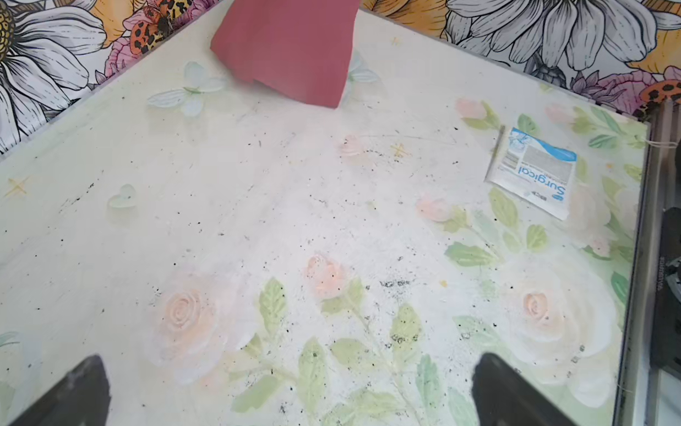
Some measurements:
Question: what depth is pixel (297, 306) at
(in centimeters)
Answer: 39.5

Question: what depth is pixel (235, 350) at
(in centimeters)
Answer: 36.7

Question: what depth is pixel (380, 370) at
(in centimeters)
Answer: 37.8

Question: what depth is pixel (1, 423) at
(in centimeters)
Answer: 31.1

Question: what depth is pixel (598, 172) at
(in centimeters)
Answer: 53.6

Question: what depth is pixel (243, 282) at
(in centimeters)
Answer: 39.8

